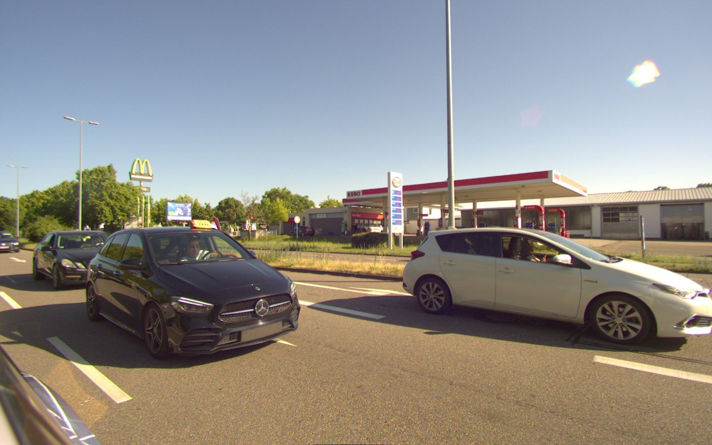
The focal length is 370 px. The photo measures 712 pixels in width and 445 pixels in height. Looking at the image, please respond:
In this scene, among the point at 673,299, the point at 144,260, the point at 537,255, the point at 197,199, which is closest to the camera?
the point at 673,299

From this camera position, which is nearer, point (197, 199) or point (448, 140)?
point (448, 140)

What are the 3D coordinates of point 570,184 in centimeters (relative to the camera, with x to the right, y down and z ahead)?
(2105, -342, 3545)

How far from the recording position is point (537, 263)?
5.24m

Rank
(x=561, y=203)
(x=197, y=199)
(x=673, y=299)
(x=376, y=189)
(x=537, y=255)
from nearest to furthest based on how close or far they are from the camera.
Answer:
1. (x=673, y=299)
2. (x=537, y=255)
3. (x=376, y=189)
4. (x=561, y=203)
5. (x=197, y=199)

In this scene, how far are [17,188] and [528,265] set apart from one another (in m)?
66.6

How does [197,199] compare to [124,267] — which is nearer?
[124,267]

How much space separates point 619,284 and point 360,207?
53.5 meters

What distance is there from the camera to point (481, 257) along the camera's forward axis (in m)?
5.75

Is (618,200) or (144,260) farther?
(618,200)

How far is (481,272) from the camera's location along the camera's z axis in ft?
18.7

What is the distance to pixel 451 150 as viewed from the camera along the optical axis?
9809mm

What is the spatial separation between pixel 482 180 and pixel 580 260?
31.3m

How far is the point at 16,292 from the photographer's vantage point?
29.9 ft

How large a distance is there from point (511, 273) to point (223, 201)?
2880 inches

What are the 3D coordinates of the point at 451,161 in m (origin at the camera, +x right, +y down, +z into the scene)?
(2.67, -1.52, 9.79)

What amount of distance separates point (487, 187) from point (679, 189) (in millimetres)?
35783

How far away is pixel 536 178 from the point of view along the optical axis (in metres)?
31.6

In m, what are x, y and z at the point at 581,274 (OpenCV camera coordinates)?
(3.05, 0.68, 4.89)

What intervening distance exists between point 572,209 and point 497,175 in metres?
23.6

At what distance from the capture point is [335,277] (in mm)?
11075

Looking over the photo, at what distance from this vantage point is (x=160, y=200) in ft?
256

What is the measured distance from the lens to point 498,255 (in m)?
6.47
